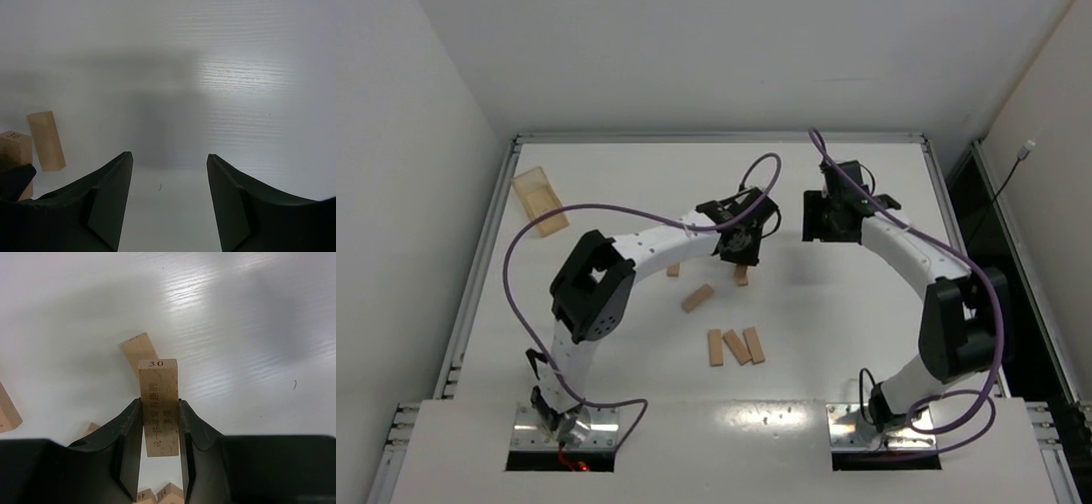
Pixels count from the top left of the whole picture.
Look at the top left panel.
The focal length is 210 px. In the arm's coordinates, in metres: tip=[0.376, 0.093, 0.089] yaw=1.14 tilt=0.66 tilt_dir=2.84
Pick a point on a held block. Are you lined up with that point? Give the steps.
Held block: at (15, 150)
Where the gripper would land if lowered vertically: (176, 129)
Offset right in the picture ≈ -0.147 m
Offset up in the picture ≈ -0.007 m
Picture right, in the arm's axes = (cos(yaw), sin(yaw)) = (cos(1.14), sin(1.14)) = (0.418, 0.909)
Picture up, in the arm's axes = (-sin(yaw), cos(yaw)) = (-0.909, 0.418)
Move = offset right · picture right + offset up · picture up = -0.147 · (0.418, 0.909) + (-0.007) · (-0.909, 0.418) = (-0.055, -0.137) m
New position = tip + move = (0.376, 0.093) + (-0.055, -0.137) = (0.321, -0.044) m
Distance to move = √((-0.055)² + (-0.137)²) = 0.148 m
Lined up (within 0.02 m)? 0.148 ≥ 0.02, so no
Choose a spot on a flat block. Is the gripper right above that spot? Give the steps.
Flat block: at (46, 140)
Where the gripper would land if lowered vertically: (176, 129)
Offset right in the picture ≈ -0.159 m
Offset up in the picture ≈ -0.015 m
Picture right, in the arm's axes = (cos(yaw), sin(yaw)) = (cos(1.14), sin(1.14)) = (0.418, 0.909)
Picture up, in the arm's axes = (-sin(yaw), cos(yaw)) = (-0.909, 0.418)
Move = offset right · picture right + offset up · picture up = -0.159 · (0.418, 0.909) + (-0.015) · (-0.909, 0.418) = (-0.053, -0.151) m
New position = tip + move = (0.376, 0.093) + (-0.053, -0.151) = (0.323, -0.058) m
Distance to move = √((-0.053)² + (-0.151)²) = 0.160 m
Lined up (within 0.02 m)? 0.160 ≥ 0.02, so no
